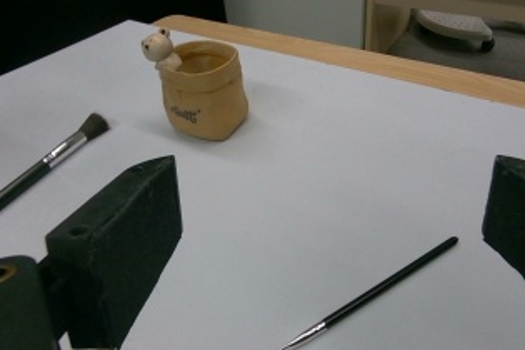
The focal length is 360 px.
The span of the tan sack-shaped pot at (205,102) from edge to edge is 2.9 inches.
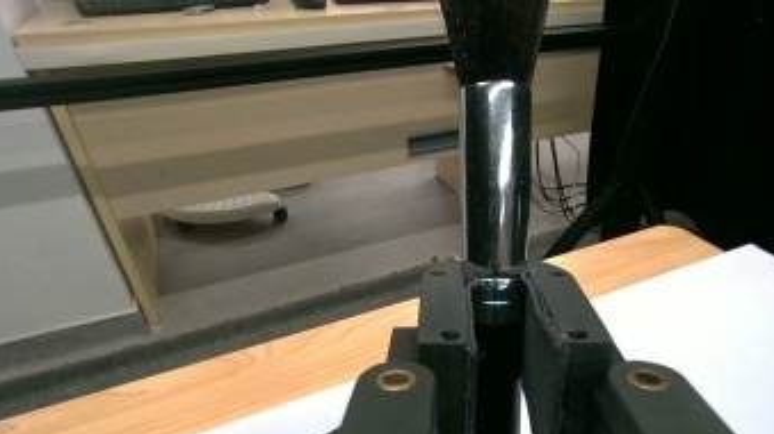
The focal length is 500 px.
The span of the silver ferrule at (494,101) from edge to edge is 0.4 inches.
